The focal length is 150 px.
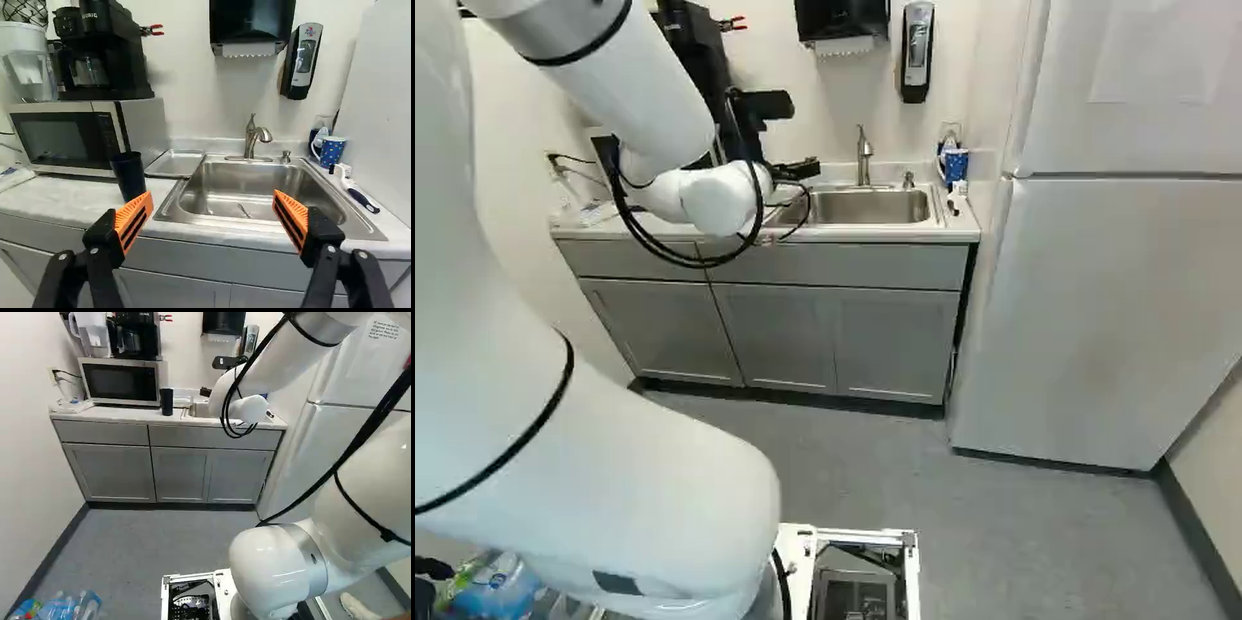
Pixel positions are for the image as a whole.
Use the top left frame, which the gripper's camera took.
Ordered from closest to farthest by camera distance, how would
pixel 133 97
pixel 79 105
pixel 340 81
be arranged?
pixel 79 105 < pixel 133 97 < pixel 340 81

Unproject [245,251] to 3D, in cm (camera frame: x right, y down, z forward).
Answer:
(9.0, 23.9, 40.3)

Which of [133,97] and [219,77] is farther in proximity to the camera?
[219,77]

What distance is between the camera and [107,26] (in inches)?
18.77

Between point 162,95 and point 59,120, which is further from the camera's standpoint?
point 162,95

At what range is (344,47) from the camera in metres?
0.677

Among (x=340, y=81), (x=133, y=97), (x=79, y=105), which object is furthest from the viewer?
(x=340, y=81)

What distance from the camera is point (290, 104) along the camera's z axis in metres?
0.804

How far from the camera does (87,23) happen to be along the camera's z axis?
0.461 metres

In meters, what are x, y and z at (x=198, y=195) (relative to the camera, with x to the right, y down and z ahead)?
(-0.062, 0.160, 0.718)

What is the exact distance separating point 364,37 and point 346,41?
10.5 centimetres

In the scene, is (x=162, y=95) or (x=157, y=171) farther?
(x=162, y=95)

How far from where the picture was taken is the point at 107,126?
52.0 cm

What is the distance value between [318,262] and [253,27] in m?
0.680

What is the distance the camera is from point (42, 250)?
1.721 feet

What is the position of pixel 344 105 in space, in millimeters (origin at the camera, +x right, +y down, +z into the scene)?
(603, -253, 683)

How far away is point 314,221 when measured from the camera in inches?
4.69

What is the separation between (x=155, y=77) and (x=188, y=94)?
7.90 inches

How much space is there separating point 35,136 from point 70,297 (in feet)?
2.615

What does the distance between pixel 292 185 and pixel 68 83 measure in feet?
3.534

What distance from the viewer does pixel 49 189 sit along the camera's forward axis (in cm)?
58.1

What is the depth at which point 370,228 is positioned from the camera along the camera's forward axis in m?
0.401

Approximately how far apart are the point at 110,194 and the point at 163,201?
0.200 m
